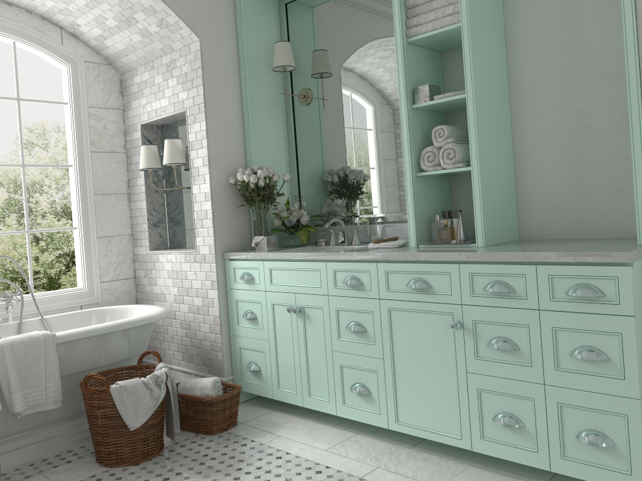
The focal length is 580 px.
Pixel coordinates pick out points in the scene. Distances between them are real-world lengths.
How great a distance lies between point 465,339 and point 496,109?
1346 millimetres

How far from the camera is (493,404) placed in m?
2.93

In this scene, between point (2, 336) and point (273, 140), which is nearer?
point (2, 336)

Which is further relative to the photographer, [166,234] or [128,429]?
[166,234]

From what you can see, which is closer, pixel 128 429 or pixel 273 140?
pixel 128 429

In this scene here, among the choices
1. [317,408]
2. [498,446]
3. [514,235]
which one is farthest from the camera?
[317,408]

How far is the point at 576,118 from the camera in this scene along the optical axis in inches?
126

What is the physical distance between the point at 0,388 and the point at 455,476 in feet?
8.59

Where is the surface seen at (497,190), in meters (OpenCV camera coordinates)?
(1.02, -0.29, 3.31)

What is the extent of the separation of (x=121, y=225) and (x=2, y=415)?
1.97 metres

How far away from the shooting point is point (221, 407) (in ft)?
12.4

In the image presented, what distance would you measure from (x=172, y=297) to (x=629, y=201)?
3383 mm

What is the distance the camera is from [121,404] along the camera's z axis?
10.8ft

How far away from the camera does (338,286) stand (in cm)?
358

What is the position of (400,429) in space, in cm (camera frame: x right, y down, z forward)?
(46, 108, 334)

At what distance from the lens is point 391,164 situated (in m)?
4.09

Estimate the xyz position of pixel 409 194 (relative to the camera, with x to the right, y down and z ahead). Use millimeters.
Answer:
(537, -283, 3491)

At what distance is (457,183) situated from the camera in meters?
3.75

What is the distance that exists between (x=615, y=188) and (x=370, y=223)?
5.55ft

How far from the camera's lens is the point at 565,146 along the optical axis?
326 cm

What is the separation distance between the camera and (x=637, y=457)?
8.15ft

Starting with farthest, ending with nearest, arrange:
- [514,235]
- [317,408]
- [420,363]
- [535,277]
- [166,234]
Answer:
[166,234]
[317,408]
[514,235]
[420,363]
[535,277]

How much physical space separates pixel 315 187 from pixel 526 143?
1.76 m
